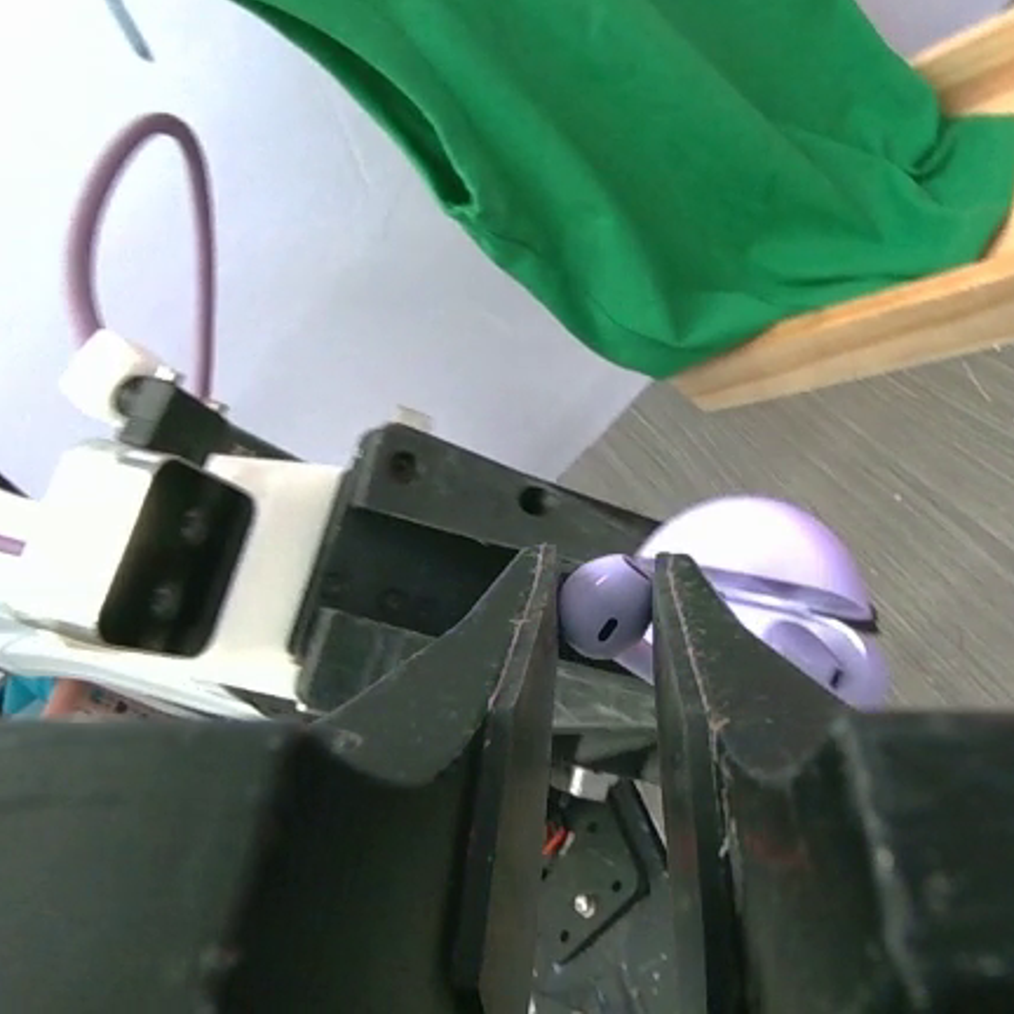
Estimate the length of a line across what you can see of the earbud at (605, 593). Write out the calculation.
Actual size ≈ 1.6 cm
Edges: (605, 557), (605, 658)
Size in the image = 658 − 557 = 101 px
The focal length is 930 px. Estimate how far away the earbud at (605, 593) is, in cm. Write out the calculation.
Depth = focal length × actual size ÷ size in the image = 930 × 1.6 ÷ 101 = 14.7 cm
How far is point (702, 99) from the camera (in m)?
0.545
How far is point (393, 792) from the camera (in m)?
0.044
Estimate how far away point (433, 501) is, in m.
0.216
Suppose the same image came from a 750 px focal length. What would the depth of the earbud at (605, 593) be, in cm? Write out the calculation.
Depth = focal length × actual size ÷ size in the image = 750 × 1.6 ÷ 101 = 11.9 cm
